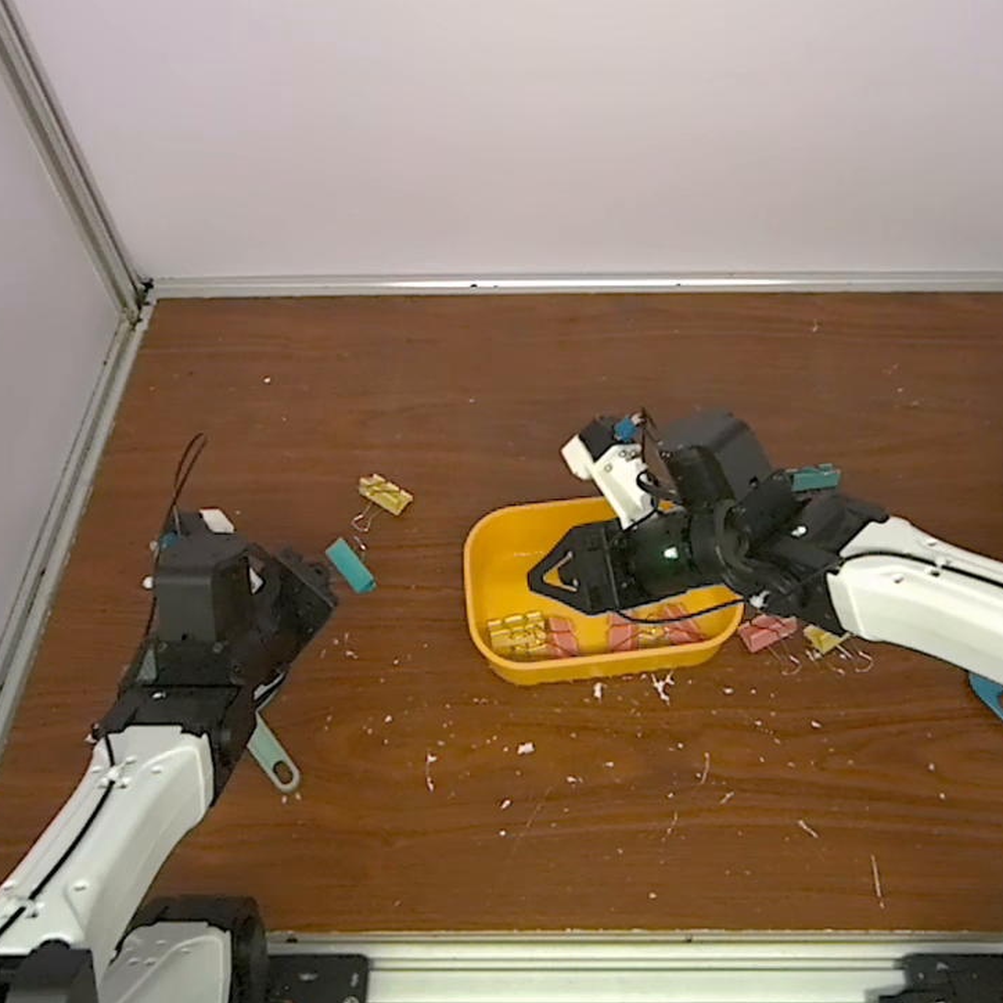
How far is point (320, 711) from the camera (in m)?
0.899
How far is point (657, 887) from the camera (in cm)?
80.1
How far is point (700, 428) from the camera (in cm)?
67.8
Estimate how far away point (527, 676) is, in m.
0.902
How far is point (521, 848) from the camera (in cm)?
82.3
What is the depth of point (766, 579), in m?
0.633
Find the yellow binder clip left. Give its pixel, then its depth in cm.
(378, 495), 102.6 cm
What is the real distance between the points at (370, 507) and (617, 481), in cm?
35.0
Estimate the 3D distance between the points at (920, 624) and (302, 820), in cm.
54.8
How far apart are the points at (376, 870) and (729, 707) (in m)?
0.330
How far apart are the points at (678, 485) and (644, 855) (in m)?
0.345
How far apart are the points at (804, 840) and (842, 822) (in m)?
0.040
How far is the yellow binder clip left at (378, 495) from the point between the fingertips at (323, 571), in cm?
14.5
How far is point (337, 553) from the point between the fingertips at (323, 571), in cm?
2.7
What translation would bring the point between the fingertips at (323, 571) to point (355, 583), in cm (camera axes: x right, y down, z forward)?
2.6, 1.4, 1.2
